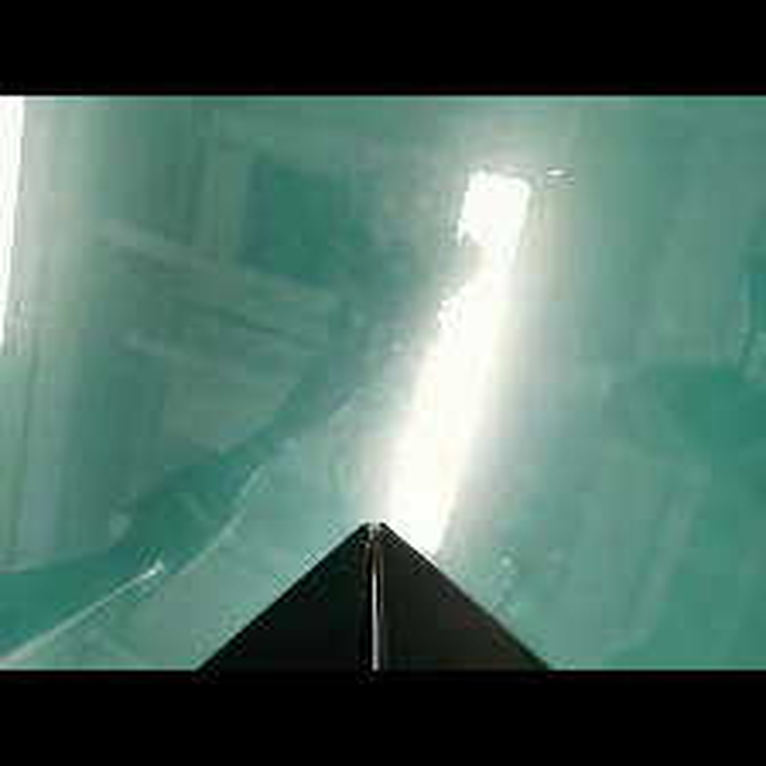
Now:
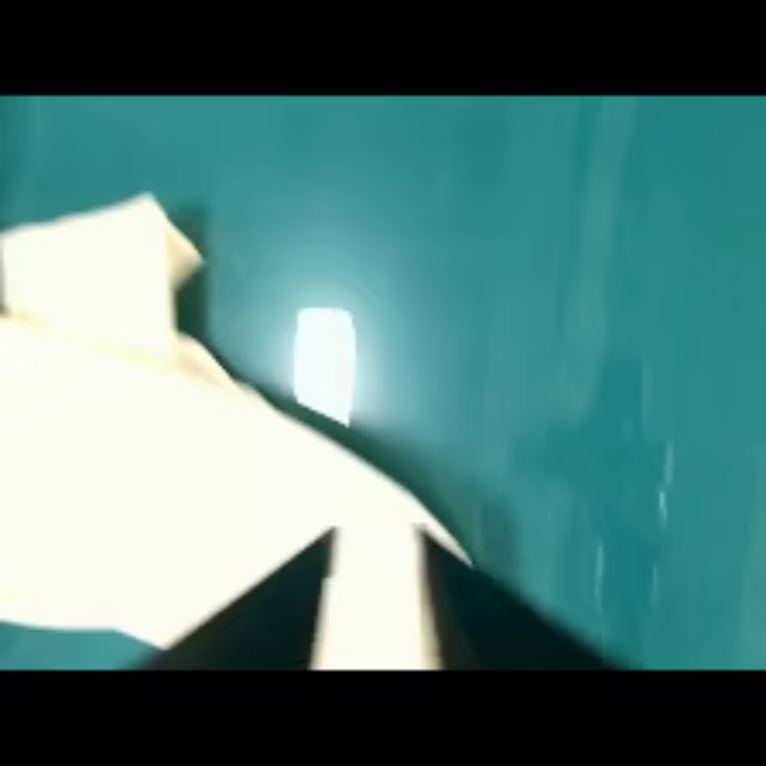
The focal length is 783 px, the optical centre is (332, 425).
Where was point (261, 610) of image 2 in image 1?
on the gripper
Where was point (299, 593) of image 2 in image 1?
on the gripper
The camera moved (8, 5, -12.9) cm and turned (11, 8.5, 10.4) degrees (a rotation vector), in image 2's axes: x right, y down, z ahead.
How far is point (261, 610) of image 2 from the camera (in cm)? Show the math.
In image 1: it moves with the camera, so can't triangulate
Estimated depth ≈ 12.5 cm
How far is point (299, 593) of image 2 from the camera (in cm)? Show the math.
In image 1: it moves with the camera, so can't triangulate
Estimated depth ≈ 13.3 cm
